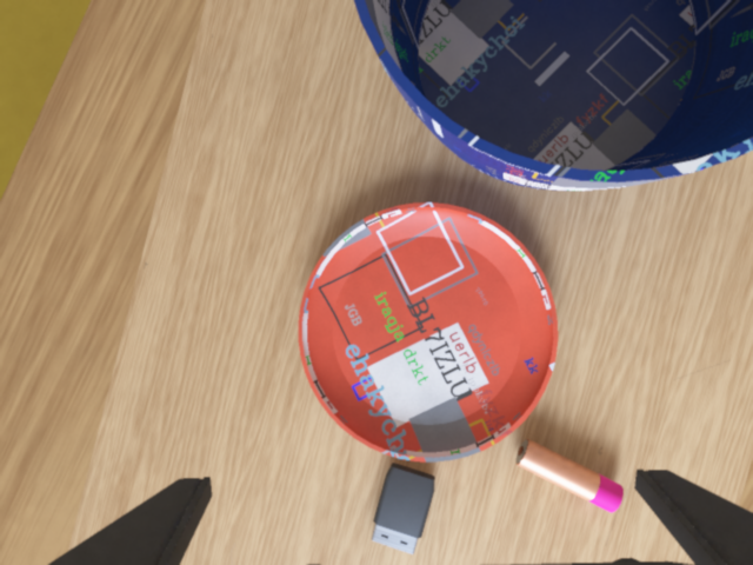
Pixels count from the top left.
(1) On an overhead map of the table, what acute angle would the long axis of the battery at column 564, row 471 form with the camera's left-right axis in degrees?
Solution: 25 degrees
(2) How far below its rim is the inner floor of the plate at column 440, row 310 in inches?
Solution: 0.4 in
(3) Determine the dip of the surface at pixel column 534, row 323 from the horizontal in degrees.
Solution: 29 degrees
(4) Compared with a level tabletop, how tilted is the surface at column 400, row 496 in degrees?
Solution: 0 degrees
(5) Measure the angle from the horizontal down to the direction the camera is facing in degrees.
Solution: 83 degrees
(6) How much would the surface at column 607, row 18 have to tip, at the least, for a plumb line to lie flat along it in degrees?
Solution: 90 degrees
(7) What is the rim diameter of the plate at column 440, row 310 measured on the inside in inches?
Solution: 5.0 in
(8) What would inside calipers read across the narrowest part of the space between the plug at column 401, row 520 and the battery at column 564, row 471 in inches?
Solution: 1.7 in
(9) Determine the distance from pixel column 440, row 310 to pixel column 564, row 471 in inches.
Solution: 3.9 in
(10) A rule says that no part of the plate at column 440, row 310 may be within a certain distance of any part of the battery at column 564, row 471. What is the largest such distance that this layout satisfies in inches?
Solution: 0.4 in
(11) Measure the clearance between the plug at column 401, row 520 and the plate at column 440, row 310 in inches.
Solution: 0.3 in
